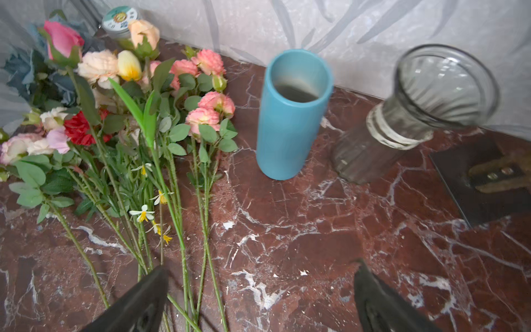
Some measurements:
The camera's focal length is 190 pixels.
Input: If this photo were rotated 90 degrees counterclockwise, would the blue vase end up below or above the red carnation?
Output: above
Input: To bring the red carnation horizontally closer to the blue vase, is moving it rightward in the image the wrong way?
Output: no
